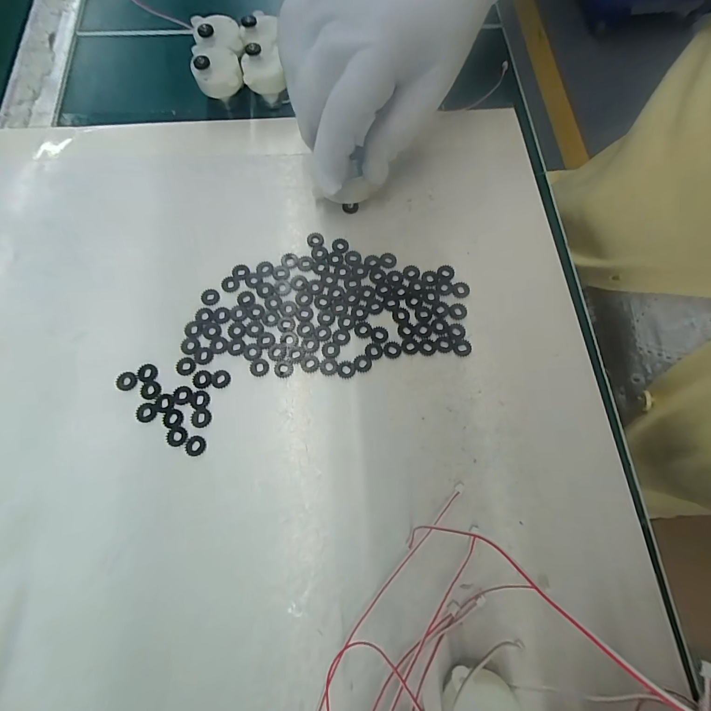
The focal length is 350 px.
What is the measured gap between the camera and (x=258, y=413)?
0.20m

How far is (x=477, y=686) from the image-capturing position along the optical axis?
13.9 cm

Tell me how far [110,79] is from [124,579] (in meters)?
0.35

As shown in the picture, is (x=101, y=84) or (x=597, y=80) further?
(x=597, y=80)

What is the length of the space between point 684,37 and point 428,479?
2.23 meters

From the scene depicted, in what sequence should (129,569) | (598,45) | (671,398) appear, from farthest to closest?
1. (598,45)
2. (671,398)
3. (129,569)

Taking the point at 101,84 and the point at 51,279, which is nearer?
the point at 51,279

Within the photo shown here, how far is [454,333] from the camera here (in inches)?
8.32

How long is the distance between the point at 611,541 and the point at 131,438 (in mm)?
258

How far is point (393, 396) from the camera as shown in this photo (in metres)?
0.20

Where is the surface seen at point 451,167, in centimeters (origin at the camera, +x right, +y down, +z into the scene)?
(6.9, -13.5, 25.3)

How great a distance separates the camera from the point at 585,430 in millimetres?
196

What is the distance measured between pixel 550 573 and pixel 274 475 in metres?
0.15

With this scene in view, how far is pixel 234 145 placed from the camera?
0.829 feet

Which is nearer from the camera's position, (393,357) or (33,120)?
(393,357)

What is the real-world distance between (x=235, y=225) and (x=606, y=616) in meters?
0.30

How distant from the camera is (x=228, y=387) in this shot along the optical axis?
199mm

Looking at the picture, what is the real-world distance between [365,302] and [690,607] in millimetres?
545

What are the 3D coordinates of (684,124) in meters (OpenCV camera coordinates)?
(0.168, -0.118, 0.179)

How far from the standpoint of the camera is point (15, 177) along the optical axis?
0.24 m

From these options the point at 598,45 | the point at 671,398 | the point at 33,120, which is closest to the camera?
the point at 671,398

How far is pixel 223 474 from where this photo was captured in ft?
0.61

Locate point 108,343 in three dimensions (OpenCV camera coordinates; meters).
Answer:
(-0.144, -0.007, 0.205)
